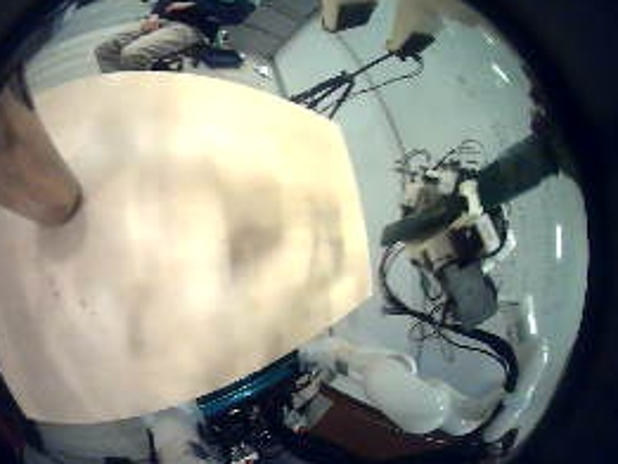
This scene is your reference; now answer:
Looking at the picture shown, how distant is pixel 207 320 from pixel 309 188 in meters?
0.479

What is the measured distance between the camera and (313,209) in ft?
1.906

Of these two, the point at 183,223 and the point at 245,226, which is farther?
the point at 245,226

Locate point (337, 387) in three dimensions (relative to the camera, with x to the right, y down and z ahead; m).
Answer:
(0.385, 1.532, 1.416)

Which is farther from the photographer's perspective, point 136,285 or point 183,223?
point 183,223

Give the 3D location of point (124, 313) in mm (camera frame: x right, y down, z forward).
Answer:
(-287, 128, 162)

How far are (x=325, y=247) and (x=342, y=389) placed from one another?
5.620 feet

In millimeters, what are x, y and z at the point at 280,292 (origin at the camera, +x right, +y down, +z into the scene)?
(-67, 152, 425)

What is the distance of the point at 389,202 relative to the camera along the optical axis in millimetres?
1155

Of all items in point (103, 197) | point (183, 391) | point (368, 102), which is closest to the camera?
point (103, 197)

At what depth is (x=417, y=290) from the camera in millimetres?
1041

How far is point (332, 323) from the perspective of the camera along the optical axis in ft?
1.928

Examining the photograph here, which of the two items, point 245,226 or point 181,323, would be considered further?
point 245,226

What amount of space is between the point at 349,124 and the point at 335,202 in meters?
0.929

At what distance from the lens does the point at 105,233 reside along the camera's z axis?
16.0cm

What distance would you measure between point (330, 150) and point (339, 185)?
16.4 cm

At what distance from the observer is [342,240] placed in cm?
69.6

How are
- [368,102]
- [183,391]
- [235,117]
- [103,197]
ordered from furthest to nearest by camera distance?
[368,102]
[235,117]
[183,391]
[103,197]

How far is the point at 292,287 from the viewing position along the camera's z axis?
18.06 inches

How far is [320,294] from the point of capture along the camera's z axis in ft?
1.803

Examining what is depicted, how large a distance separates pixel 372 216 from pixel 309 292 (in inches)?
35.23

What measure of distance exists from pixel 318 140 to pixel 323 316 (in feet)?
2.152

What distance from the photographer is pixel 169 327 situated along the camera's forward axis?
21.6 centimetres
